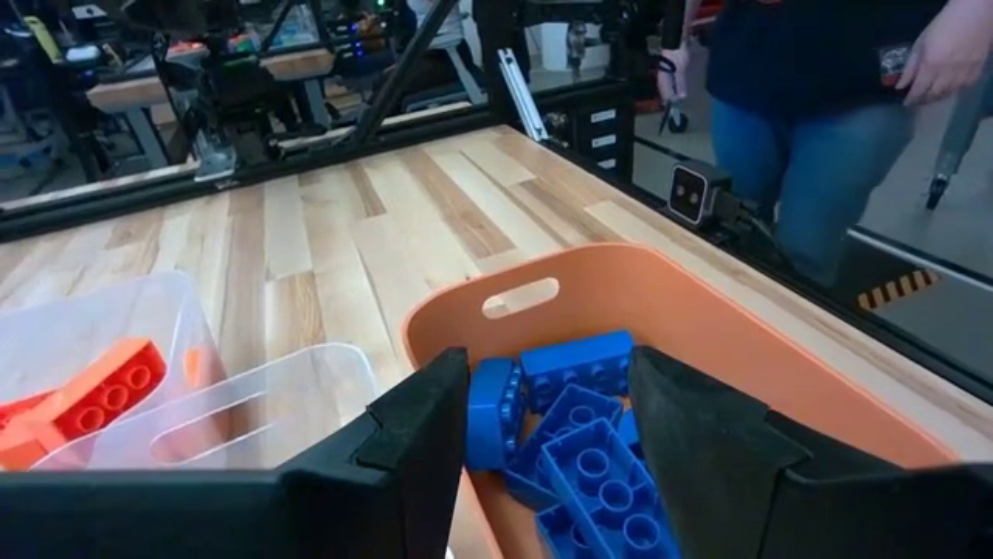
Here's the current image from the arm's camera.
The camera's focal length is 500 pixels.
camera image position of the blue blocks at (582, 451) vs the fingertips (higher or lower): lower
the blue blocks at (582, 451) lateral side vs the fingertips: right
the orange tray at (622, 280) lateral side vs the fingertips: right
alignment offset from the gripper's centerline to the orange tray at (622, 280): right 5.9 centimeters; down 4.1 centimeters
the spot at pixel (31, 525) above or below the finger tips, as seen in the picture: below
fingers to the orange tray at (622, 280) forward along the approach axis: 17.5 centimeters
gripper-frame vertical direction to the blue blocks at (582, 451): down
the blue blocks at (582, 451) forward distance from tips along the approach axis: 8.2 centimeters
